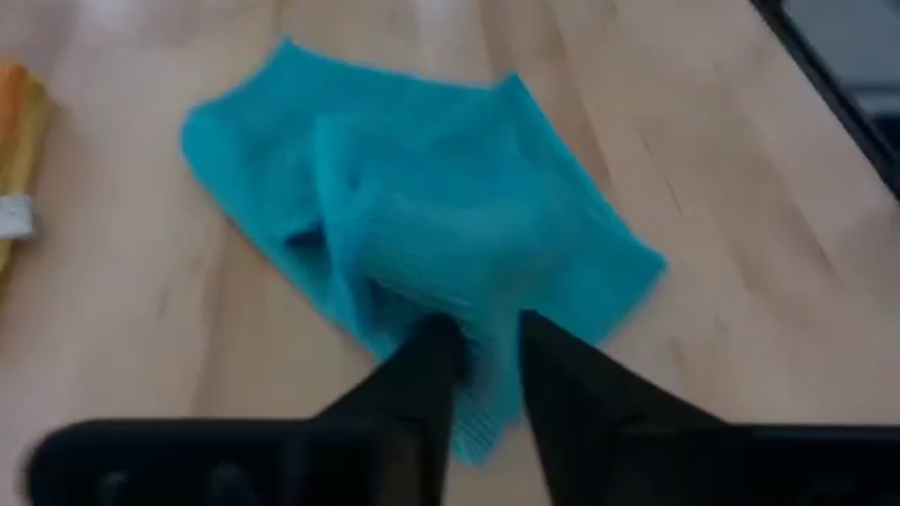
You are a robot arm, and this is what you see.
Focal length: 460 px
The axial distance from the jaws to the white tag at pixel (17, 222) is 8.1 cm.
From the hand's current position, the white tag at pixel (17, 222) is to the left.
